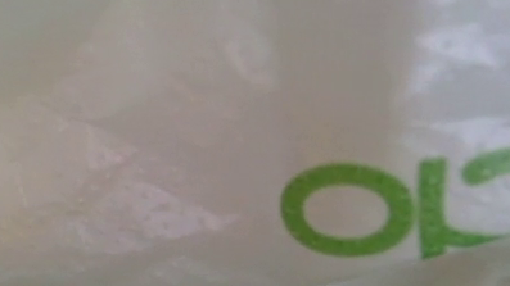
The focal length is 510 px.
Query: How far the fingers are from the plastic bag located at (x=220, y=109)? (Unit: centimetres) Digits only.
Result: 9.2
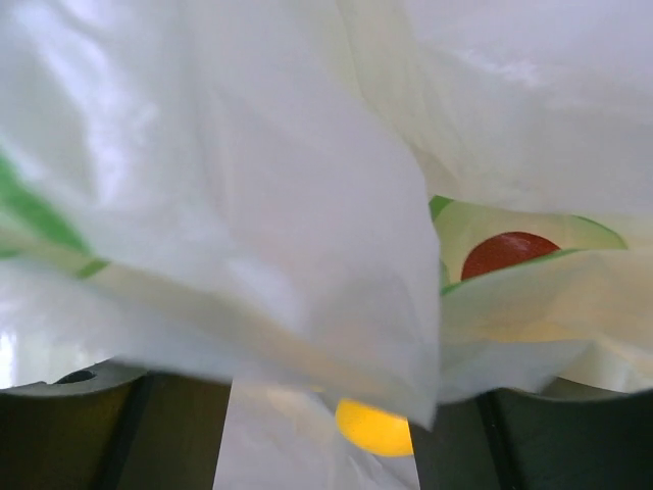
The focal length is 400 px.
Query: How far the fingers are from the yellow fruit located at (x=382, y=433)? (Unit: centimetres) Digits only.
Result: 8.6
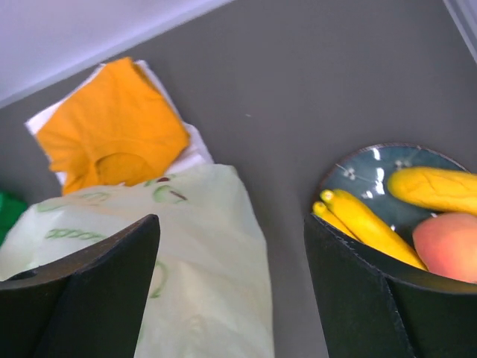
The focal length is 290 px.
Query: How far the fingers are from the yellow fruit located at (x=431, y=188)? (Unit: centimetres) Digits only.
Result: 27.9
